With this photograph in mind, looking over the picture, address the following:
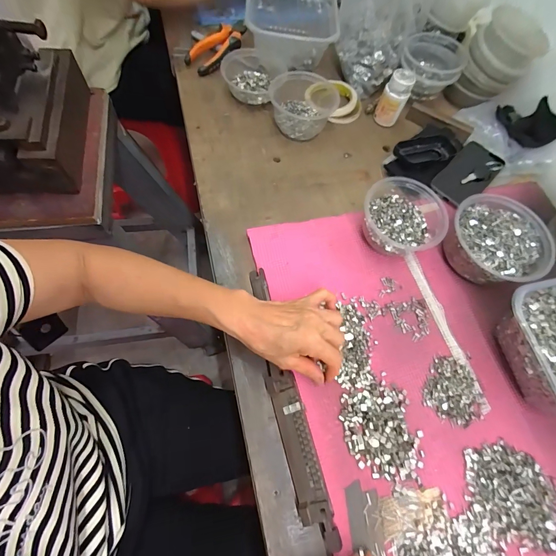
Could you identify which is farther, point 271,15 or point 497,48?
point 271,15

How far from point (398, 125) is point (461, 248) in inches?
11.99

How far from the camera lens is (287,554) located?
319 mm

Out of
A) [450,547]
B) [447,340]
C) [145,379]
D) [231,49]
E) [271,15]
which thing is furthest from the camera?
[271,15]

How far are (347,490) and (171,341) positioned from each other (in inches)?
32.58

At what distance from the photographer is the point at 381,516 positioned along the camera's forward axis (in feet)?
1.09

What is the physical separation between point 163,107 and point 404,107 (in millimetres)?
636

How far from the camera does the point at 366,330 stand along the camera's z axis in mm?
410

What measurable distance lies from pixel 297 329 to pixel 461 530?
0.28 m

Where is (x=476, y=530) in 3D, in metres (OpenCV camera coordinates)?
(0.212, 0.269, 0.331)

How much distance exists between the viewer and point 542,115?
554mm

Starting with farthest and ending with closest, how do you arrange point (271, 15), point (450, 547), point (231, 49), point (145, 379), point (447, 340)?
point (271, 15) → point (231, 49) → point (145, 379) → point (447, 340) → point (450, 547)

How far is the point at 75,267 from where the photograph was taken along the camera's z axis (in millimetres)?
325

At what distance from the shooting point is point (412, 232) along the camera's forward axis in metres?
0.44

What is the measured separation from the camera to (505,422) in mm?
386

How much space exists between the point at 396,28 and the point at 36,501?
857 millimetres

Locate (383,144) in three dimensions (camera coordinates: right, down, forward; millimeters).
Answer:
(195, -247, 576)

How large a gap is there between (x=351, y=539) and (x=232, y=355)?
233 millimetres

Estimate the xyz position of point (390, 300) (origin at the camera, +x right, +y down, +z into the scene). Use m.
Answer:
(0.157, 0.031, 0.434)

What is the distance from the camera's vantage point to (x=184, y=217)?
39.46 inches

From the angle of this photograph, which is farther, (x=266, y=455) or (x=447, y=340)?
(x=447, y=340)

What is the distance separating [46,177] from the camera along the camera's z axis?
0.46 metres

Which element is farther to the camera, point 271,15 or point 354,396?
point 271,15
